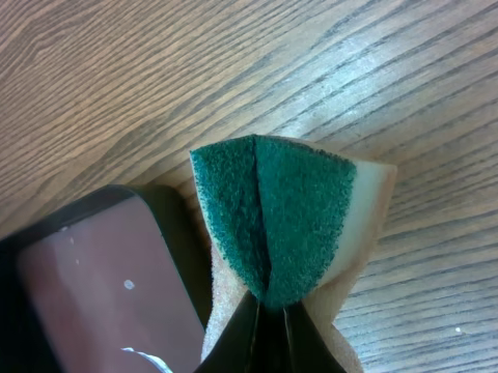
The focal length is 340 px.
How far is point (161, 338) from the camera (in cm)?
24.5
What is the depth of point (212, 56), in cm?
20.2
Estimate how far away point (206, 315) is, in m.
0.201
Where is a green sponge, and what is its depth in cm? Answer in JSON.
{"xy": [274, 184], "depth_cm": 8.6}
